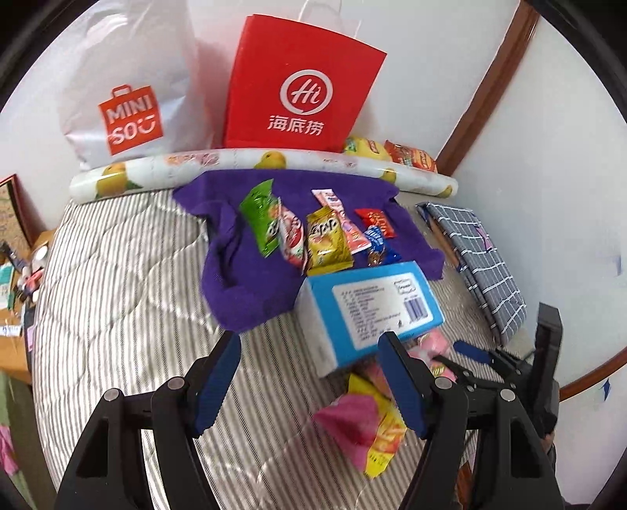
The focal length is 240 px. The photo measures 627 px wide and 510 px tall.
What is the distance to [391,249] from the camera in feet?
1.109

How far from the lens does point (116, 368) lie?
16.6 cm

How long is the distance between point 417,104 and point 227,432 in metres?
0.773

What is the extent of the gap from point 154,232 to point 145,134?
0.146 metres

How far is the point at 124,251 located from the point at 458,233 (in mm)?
573

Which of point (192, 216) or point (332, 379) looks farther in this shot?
point (192, 216)

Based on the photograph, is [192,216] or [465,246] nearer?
[192,216]

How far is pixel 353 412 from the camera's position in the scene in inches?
6.43

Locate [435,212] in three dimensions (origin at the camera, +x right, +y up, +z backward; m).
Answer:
(0.262, 0.126, -0.442)

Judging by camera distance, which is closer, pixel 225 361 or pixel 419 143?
pixel 225 361

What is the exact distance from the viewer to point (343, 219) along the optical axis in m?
0.335

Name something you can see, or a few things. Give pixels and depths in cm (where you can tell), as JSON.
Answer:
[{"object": "fruit-printed roll", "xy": [235, 165], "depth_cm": 31.8}, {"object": "red paper bag", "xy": [302, 86], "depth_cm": 29.0}, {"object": "white plastic bag", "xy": [129, 90]}, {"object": "striped quilt", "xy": [129, 275], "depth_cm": 22.4}, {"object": "cluttered wooden desk", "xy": [20, 251]}]

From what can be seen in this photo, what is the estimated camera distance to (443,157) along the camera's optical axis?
664mm

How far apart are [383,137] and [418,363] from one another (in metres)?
0.652

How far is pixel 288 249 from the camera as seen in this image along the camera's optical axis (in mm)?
277

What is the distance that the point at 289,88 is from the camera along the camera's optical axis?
0.944 ft

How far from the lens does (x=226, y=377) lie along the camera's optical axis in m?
0.090

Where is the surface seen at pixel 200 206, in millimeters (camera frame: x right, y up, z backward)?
(-130, 80, -261)
